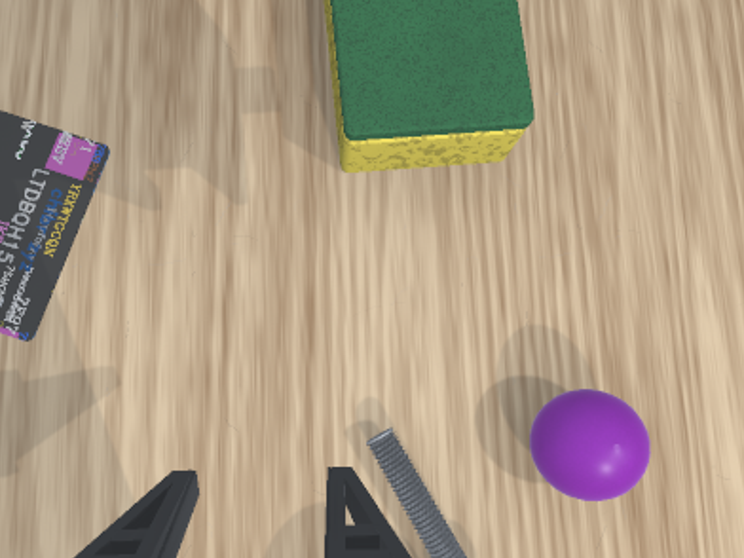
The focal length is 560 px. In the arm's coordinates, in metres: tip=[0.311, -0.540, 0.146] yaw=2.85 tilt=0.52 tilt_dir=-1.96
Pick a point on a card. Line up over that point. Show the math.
Card: pixel (6, 224)
Where the gripper would land: (286, 451)
Offset right in the image ~ -0.110 m
Offset up in the image ~ 0.092 m
Image right, in the arm's axes = (cos(yaw), sin(yaw)) = (cos(2.85), sin(2.85)) = (-0.958, 0.287)
Image up, in the arm's axes = (-sin(yaw), cos(yaw)) = (-0.287, -0.958)
Move = offset right * image right + offset up * image up = -0.110 * (-0.958, 0.287) + 0.092 * (-0.287, -0.958) = (0.079, -0.120) m
Goal = tip + move = (0.311, -0.540) + (0.079, -0.120) = (0.390, -0.660) m
Length of the move = sqrt(0.079**2 + (-0.120)**2) = 0.144 m
Lined up to begin with (within 0.02 m)? 0.144 >= 0.02, so no
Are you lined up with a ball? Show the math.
Ball: pixel (589, 445)
Where the gripper would land: (286, 451)
Offset right in the image ~ 0.102 m
Offset up in the image ~ 0.002 m
Image right, in the arm's axes = (cos(yaw), sin(yaw)) = (cos(2.85), sin(2.85)) = (-0.958, 0.287)
Image up, in the arm's axes = (-sin(yaw), cos(yaw)) = (-0.287, -0.958)
Move = offset right * image right + offset up * image up = 0.102 * (-0.958, 0.287) + 0.002 * (-0.287, -0.958) = (-0.098, 0.027) m
Goal = tip + move = (0.311, -0.540) + (-0.098, 0.027) = (0.213, -0.513) m
Length of the move = sqrt((-0.098)**2 + 0.027**2) = 0.102 m
Lined up (within 0.02 m)? 0.102 >= 0.02, so no
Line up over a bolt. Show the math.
Bolt: pixel (431, 526)
Where the gripper would land: (286, 451)
Offset right in the image ~ 0.053 m
Offset up in the image ~ -0.027 m
Image right, in the arm's axes = (cos(yaw), sin(yaw)) = (cos(2.85), sin(2.85)) = (-0.958, 0.287)
Image up, in the arm's axes = (-sin(yaw), cos(yaw)) = (-0.287, -0.958)
Move = offset right * image right + offset up * image up = 0.053 * (-0.958, 0.287) + (-0.027) * (-0.287, -0.958) = (-0.043, 0.041) m
Goal = tip + move = (0.311, -0.540) + (-0.043, 0.041) = (0.268, -0.499) m
Length of the move = sqrt((-0.043)**2 + 0.041**2) = 0.059 m
Lined up to begin with (within 0.02 m)? 0.059 >= 0.02, so no
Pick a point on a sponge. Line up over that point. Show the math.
Sponge: pixel (426, 69)
Where the gripper would land: (286, 451)
Offset right in the image ~ 0.054 m
Offset up in the image ~ 0.139 m
Image right, in the arm's axes = (cos(yaw), sin(yaw)) = (cos(2.85), sin(2.85)) = (-0.958, 0.287)
Image up, in the arm's axes = (-sin(yaw), cos(yaw)) = (-0.287, -0.958)
Move = offset right * image right + offset up * image up = 0.054 * (-0.958, 0.287) + 0.139 * (-0.287, -0.958) = (-0.092, -0.118) m
Goal = tip + move = (0.311, -0.540) + (-0.092, -0.118) = (0.219, -0.658) m
Length of the move = sqrt((-0.092)**2 + (-0.118)**2) = 0.150 m
Lined up to begin with (within 0.02 m)? 0.150 >= 0.02, so no
